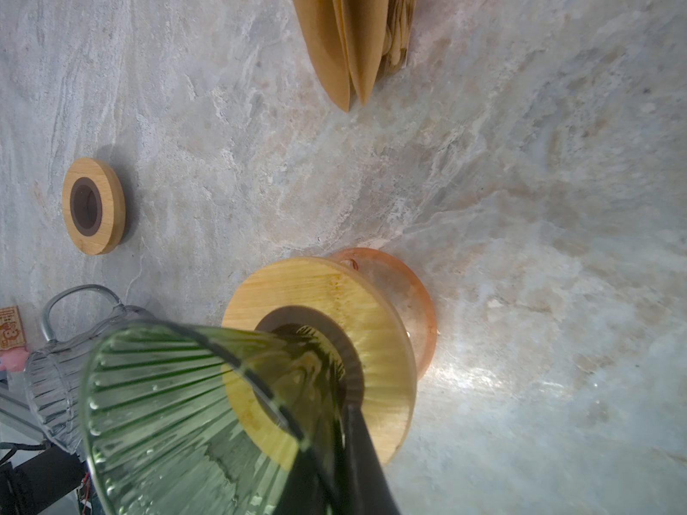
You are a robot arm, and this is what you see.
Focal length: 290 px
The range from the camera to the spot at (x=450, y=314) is 20.2cm.
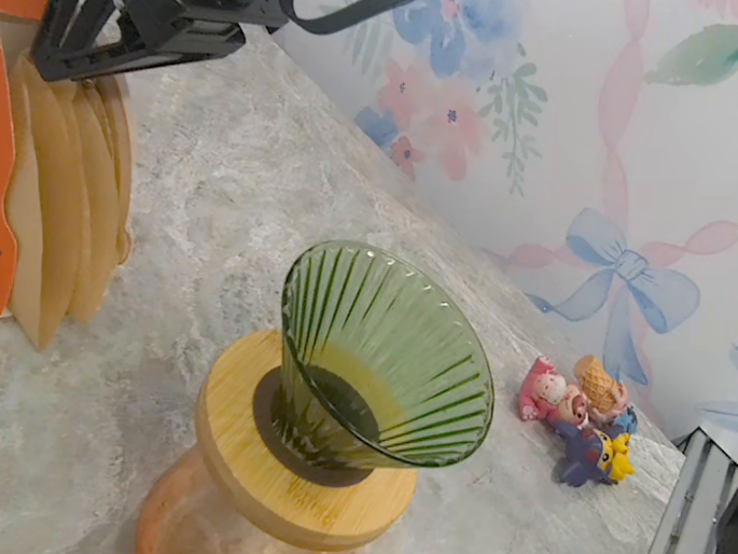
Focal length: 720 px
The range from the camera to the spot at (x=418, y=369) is 31.7cm.
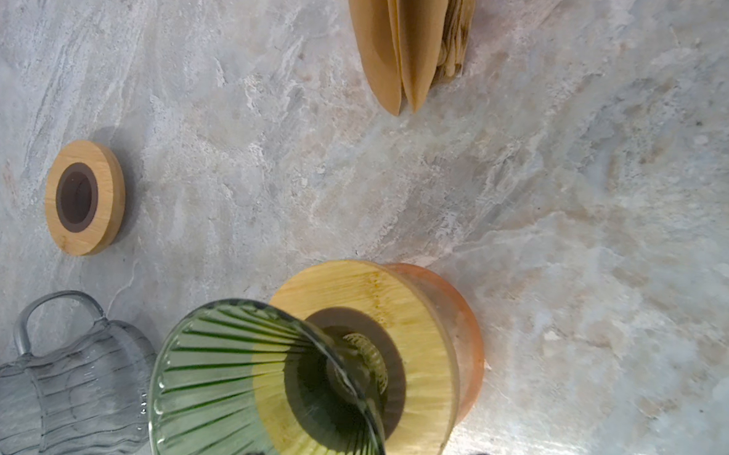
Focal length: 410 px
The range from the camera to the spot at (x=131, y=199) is 39.2cm.
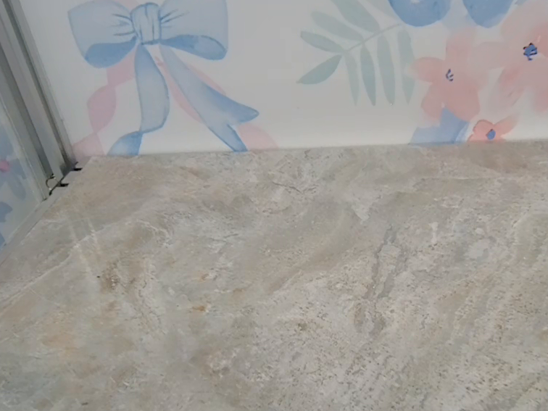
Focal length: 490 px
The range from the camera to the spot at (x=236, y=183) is 41.5cm.
